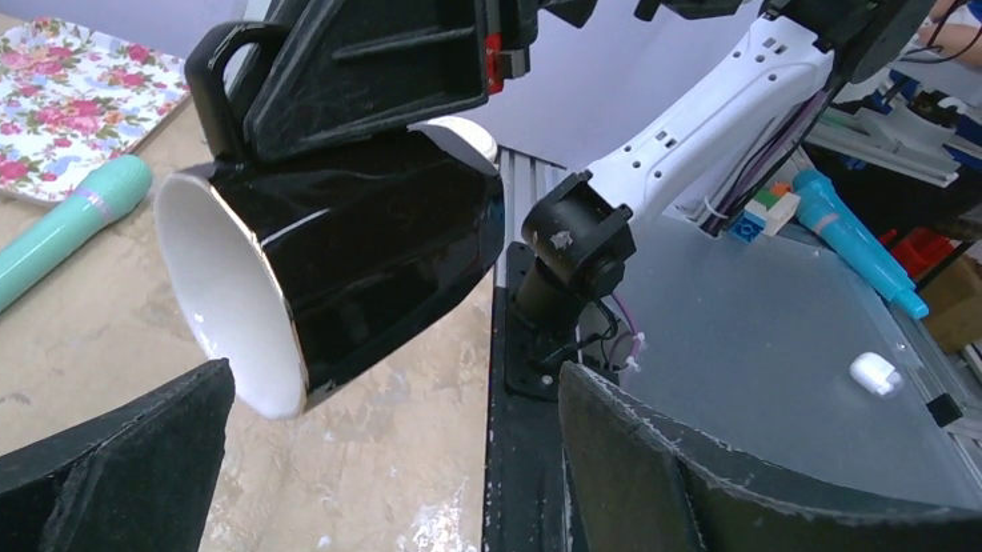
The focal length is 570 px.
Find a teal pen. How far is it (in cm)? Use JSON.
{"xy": [112, 190], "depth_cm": 48.7}
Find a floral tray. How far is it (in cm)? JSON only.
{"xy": [49, 98], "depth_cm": 60.1}
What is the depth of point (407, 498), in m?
0.410
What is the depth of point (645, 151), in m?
0.457
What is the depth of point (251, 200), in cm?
15.2
